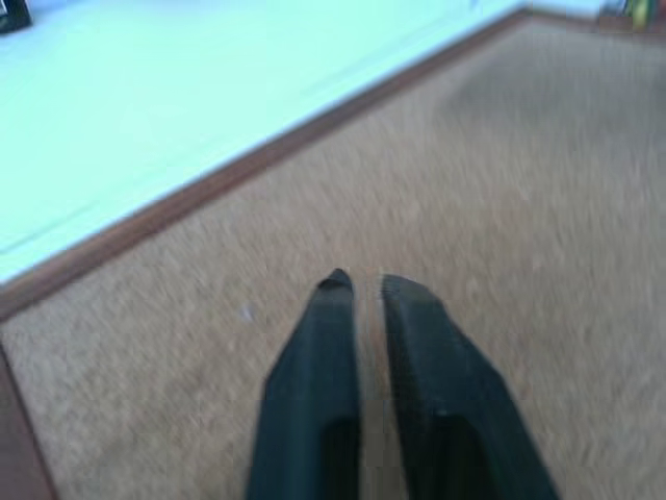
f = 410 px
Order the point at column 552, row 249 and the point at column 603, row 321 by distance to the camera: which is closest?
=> the point at column 603, row 321
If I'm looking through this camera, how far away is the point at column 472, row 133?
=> approximately 200 millimeters
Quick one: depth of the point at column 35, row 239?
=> approximately 194 millimeters
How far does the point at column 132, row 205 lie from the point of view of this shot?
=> approximately 206 millimeters
